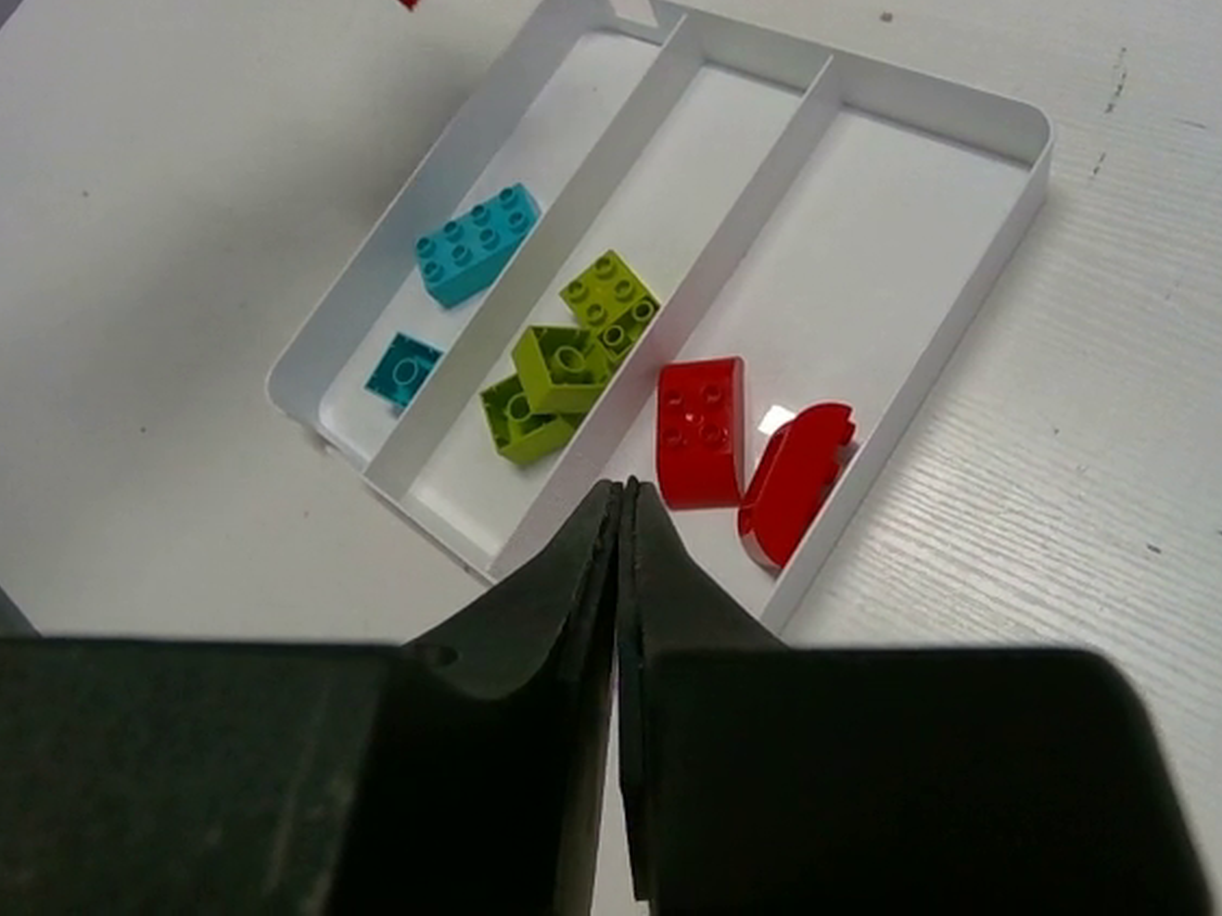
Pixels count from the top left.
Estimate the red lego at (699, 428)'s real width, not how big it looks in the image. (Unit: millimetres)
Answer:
Approximately 35 mm.
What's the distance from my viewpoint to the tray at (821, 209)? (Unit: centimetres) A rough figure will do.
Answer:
Close to 37 cm.
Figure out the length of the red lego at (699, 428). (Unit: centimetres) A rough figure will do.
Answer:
Probably 6 cm.
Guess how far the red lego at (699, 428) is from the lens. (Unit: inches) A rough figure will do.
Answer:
It's about 13 in away.
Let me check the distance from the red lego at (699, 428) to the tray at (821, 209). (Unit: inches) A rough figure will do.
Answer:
~5 in
